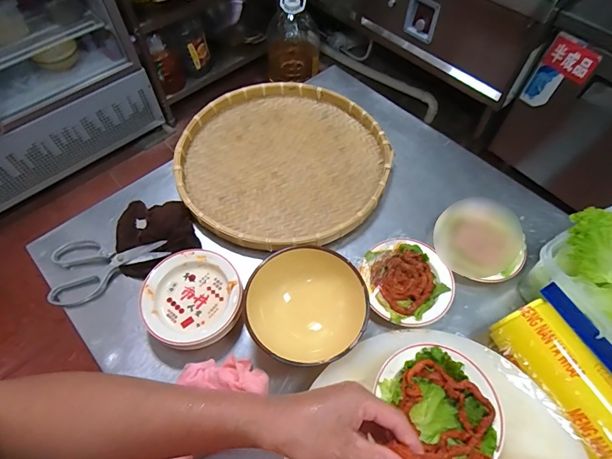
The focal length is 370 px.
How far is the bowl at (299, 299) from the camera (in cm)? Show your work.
Edge pixels: (243, 305), (369, 305)
Physical size ~ 19.7 cm
Size in pixels = 369 - 243 = 126 px
Distance from the camera = focal length * physical size / size in pixels = 370 * 19.7 / 126 = 57.8 cm
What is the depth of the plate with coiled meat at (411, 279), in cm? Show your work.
Edge pixels: (361, 276), (453, 276)
Physical size ~ 15.9 cm
Size in pixels = 453 - 361 = 92 px
Distance from the camera = focal length * physical size / size in pixels = 370 * 15.9 / 92 = 63.9 cm
